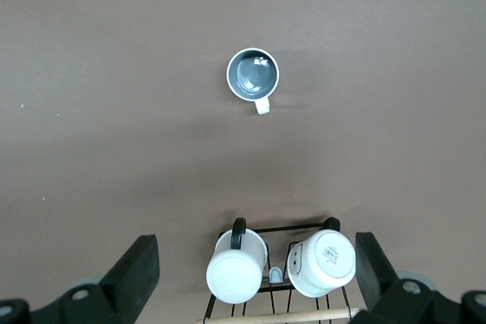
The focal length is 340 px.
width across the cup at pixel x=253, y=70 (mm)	85
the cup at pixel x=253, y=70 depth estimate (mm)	594
